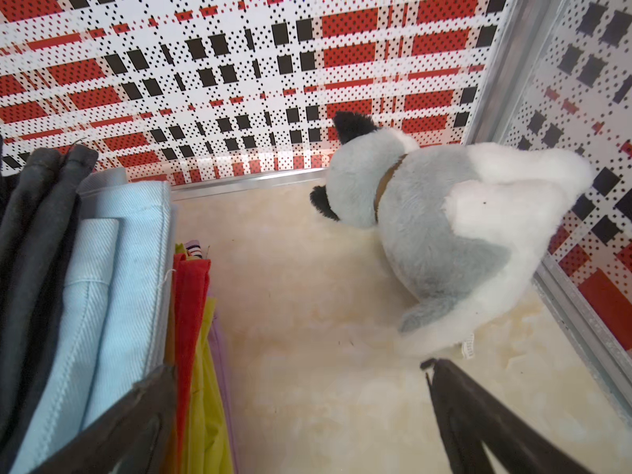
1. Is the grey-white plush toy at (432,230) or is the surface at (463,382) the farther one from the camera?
Probably the grey-white plush toy at (432,230).
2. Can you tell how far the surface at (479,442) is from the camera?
About 3.0 in.
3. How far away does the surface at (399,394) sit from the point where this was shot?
It's 9.1 in away.
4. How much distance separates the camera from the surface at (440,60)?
Close to 14.0 in.
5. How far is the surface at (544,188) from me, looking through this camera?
Looks like 7.5 in.
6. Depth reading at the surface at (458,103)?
It's about 15.7 in away.
